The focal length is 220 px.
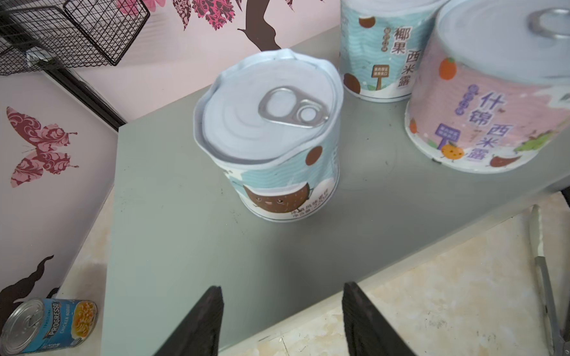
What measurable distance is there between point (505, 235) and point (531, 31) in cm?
46.8

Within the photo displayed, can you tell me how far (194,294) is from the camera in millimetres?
129

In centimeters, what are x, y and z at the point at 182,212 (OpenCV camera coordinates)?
(-7.5, 2.3, 15.7)

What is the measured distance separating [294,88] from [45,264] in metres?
0.83

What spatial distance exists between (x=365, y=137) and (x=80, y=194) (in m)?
0.83

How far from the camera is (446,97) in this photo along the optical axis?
0.11 metres

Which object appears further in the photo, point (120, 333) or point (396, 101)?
point (396, 101)

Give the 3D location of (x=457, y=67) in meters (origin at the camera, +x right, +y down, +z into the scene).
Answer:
(0.078, -0.047, 0.097)

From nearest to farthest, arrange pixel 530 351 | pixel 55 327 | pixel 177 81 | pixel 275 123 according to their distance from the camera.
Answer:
pixel 275 123 → pixel 530 351 → pixel 55 327 → pixel 177 81

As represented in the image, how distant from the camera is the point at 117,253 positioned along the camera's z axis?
0.496ft

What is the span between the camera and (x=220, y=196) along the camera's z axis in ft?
0.52

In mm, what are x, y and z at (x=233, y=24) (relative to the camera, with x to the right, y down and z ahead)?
(-111, -311, 455)

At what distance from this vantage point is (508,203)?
12.1cm

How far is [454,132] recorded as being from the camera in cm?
11.6

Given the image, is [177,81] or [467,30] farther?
[177,81]

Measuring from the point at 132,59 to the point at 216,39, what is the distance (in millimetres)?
245

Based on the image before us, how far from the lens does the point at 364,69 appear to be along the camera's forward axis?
0.512 ft

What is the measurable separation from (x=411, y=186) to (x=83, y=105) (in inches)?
34.78

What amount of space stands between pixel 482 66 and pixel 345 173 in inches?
3.21

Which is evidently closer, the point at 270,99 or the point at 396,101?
the point at 270,99

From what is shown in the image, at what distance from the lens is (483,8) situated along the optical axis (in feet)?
0.35

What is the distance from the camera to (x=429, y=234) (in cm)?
12.1

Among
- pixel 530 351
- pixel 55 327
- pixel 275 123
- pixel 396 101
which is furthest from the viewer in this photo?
pixel 55 327
